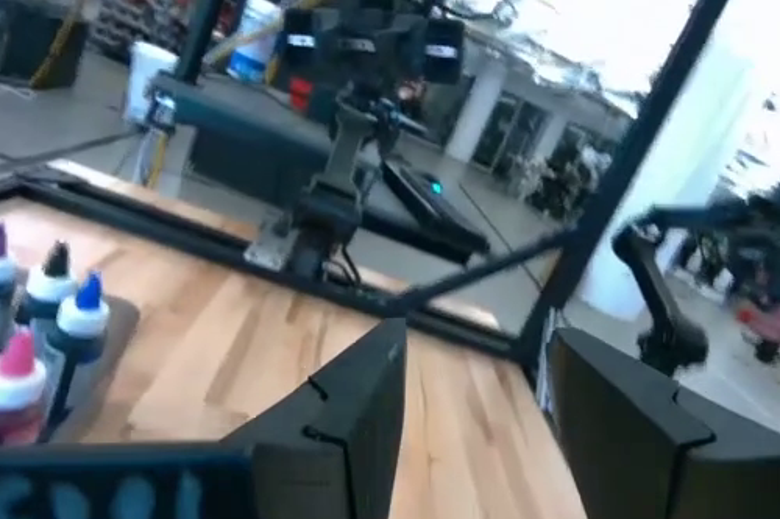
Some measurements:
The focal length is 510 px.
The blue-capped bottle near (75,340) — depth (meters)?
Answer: 0.32 m
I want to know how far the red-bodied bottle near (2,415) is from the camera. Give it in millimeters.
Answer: 264 mm
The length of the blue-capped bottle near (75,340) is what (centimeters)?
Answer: 9 cm
